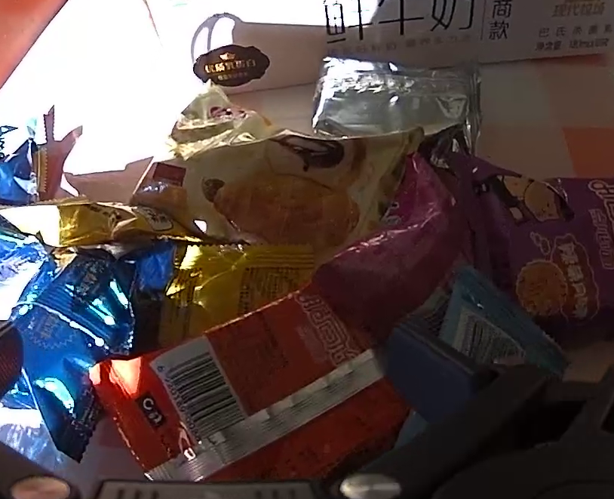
Which of the spot at pixel column 264, row 133 and the spot at pixel column 61, row 237 is the camera farther from?
(A) the spot at pixel column 61, row 237
(B) the spot at pixel column 264, row 133
Answer: (B) the spot at pixel column 264, row 133
What's the distance to the spot at pixel column 108, row 450 from the camera position?
(A) 21 centimeters
(B) 39 centimeters
(C) 11 centimeters
Answer: (A) 21 centimeters
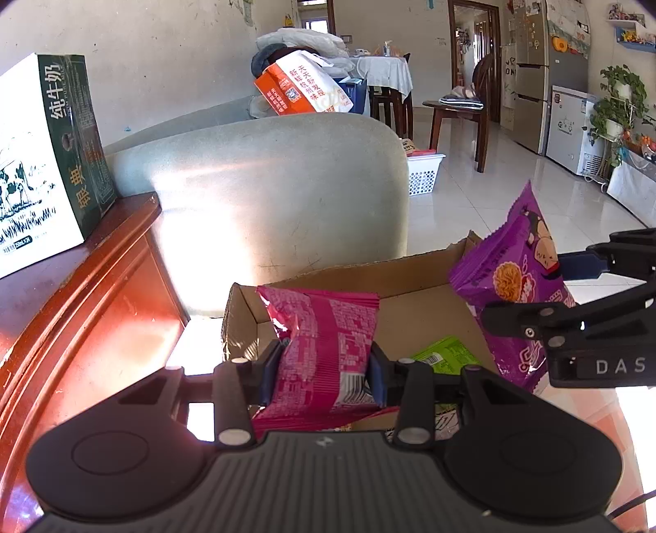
Which of the spot at pixel column 523, row 96 and the spot at pixel column 274, row 193 is the camera farther from?
(A) the spot at pixel column 274, row 193
(B) the spot at pixel column 523, row 96
Answer: (B) the spot at pixel column 523, row 96
What's the distance to the spot at pixel column 479, row 335 from the camera position?
(A) 15 centimeters
(B) 31 centimeters
Answer: (B) 31 centimeters
